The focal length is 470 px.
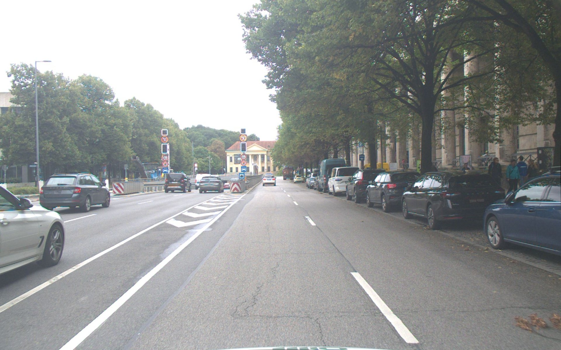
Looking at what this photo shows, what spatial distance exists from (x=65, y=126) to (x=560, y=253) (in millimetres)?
67188

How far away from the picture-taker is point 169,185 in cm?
3944

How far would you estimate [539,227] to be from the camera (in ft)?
25.6

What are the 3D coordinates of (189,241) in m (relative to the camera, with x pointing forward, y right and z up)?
(10.61, -2.16, -1.50)

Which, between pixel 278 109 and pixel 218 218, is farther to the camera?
pixel 278 109

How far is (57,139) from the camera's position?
63893 mm

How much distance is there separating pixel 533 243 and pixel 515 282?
5.38 feet

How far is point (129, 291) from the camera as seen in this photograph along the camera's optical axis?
6227mm

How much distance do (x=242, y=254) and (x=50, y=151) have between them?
60.6 metres

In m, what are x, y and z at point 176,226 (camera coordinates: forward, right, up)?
(13.84, -3.19, -1.53)

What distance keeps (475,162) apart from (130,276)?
1328 inches

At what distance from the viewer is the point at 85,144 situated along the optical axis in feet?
242

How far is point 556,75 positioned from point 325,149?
5212 cm

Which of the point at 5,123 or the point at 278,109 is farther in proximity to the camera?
the point at 5,123

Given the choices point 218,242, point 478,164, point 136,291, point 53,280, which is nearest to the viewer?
point 136,291

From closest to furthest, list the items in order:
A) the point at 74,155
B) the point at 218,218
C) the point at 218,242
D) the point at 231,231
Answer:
the point at 218,242, the point at 231,231, the point at 218,218, the point at 74,155

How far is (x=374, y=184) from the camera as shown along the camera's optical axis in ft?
66.2

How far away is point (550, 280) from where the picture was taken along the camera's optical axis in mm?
6779

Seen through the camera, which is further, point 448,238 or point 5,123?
point 5,123

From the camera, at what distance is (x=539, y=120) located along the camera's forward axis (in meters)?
15.8

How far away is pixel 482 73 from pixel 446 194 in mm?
9589

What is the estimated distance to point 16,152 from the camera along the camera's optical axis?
2356 inches

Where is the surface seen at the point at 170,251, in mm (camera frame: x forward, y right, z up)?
(9378, -2281, -1503)
